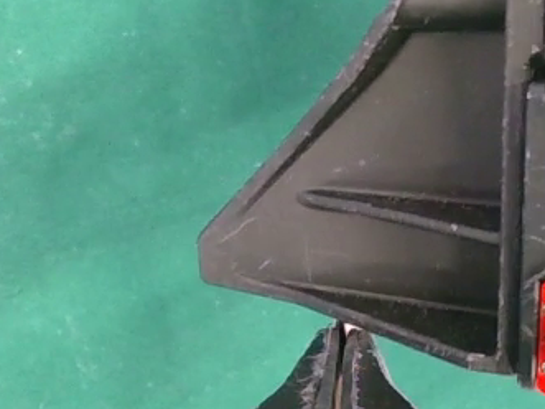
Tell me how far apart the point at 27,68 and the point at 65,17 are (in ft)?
0.068

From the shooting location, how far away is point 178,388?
0.848 ft

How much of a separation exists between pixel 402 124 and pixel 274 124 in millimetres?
132

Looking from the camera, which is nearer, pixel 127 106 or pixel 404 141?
pixel 404 141

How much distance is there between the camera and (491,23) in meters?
0.100

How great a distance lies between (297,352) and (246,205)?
136 millimetres

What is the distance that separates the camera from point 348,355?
0.398 feet

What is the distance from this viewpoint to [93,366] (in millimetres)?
249

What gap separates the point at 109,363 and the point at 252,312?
0.056 m

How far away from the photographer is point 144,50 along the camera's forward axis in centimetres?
23.4

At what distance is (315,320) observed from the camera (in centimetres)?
26.7

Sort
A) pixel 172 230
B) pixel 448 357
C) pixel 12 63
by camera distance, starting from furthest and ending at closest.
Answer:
pixel 172 230
pixel 12 63
pixel 448 357

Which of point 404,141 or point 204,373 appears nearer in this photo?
point 404,141

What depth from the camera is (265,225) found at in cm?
14.6

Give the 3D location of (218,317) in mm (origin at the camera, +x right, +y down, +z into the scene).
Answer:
(-21, 44, 257)

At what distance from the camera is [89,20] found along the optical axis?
0.748 ft

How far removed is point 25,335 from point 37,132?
0.235ft

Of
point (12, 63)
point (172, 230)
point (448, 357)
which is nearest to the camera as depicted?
point (448, 357)

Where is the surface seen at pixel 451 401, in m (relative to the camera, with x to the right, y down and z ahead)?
(0.084, 0.093, 0.291)

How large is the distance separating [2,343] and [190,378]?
67 mm

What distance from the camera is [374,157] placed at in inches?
4.94

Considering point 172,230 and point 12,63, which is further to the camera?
point 172,230

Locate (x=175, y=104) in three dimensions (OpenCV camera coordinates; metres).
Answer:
(-0.034, -0.035, 0.239)
